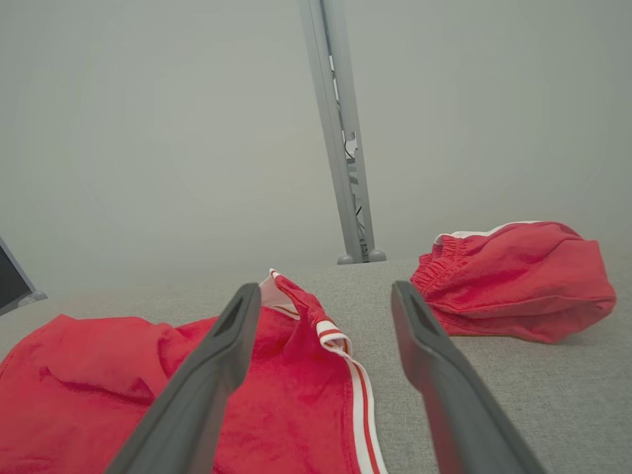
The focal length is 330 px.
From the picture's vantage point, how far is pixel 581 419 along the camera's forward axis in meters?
0.186

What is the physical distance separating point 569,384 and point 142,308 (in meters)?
0.459

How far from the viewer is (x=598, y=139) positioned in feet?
1.799

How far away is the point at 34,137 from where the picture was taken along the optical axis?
72.9 centimetres

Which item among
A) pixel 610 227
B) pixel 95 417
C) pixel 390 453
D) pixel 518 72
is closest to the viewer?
pixel 390 453

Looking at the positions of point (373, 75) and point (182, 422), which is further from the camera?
point (373, 75)

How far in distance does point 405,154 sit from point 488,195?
18.4 centimetres

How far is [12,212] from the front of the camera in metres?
0.838

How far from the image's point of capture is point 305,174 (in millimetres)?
669

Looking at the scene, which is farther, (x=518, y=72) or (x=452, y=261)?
(x=518, y=72)

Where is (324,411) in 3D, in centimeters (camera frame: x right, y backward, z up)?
(0.6, -22.1, -11.9)

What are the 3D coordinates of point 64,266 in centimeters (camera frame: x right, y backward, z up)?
(-69.2, -89.1, -8.3)

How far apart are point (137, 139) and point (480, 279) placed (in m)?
0.716

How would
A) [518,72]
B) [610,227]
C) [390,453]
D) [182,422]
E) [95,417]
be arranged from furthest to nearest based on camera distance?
[610,227]
[518,72]
[95,417]
[390,453]
[182,422]

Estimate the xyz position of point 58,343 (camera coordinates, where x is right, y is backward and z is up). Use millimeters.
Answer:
(-265, -331, -110)

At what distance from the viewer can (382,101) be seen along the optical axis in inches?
23.29

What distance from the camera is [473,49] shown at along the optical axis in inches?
20.85

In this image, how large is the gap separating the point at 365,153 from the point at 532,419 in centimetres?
52.6

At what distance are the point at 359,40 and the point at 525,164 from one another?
1.238 ft

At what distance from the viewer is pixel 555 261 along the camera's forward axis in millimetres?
248

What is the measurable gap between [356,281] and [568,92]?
500mm

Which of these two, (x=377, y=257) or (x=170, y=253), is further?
(x=170, y=253)

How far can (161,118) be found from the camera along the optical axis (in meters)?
0.665
